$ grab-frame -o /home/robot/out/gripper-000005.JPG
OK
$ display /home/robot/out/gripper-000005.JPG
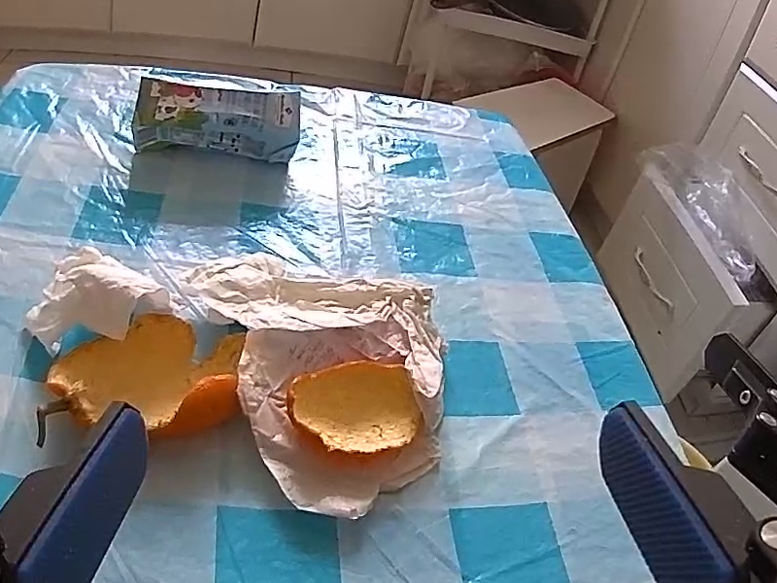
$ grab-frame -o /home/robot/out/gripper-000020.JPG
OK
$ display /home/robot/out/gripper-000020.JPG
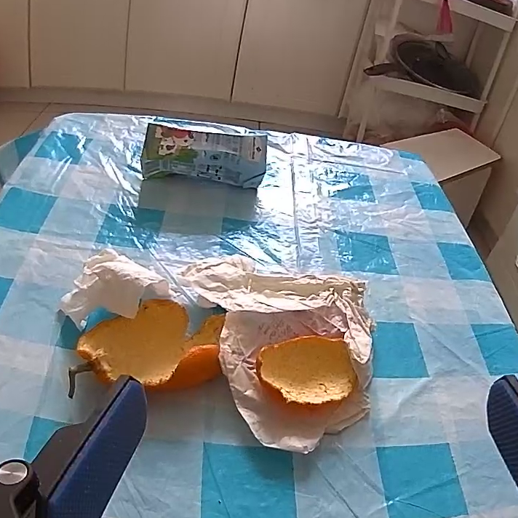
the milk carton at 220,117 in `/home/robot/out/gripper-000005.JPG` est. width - 0.06 m
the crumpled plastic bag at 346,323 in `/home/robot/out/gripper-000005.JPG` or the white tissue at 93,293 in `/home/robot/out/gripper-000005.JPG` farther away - the crumpled plastic bag
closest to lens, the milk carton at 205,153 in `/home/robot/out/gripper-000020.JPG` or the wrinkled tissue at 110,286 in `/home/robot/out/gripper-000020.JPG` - the wrinkled tissue
